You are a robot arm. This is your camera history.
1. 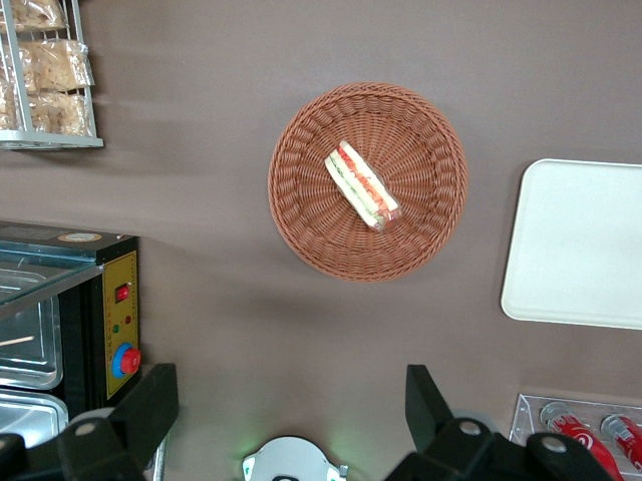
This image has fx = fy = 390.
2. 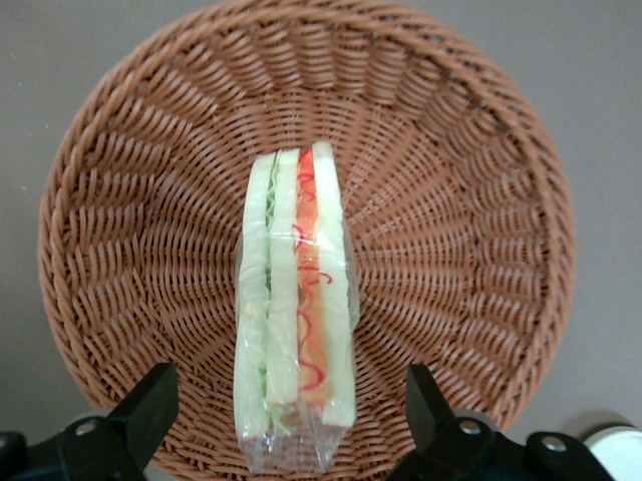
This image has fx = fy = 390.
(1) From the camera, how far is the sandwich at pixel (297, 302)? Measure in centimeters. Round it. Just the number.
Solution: 16
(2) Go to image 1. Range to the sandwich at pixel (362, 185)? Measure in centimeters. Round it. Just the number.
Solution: 53
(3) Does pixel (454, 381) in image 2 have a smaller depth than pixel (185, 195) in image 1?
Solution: Yes.
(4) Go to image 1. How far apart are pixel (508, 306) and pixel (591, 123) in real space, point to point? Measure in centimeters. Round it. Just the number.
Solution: 31
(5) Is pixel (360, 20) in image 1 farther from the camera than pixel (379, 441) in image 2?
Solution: Yes.
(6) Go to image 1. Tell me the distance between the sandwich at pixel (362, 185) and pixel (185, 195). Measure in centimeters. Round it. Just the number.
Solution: 31
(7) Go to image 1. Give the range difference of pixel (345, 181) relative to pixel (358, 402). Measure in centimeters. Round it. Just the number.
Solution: -17
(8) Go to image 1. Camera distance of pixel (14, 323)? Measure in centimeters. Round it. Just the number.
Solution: 62
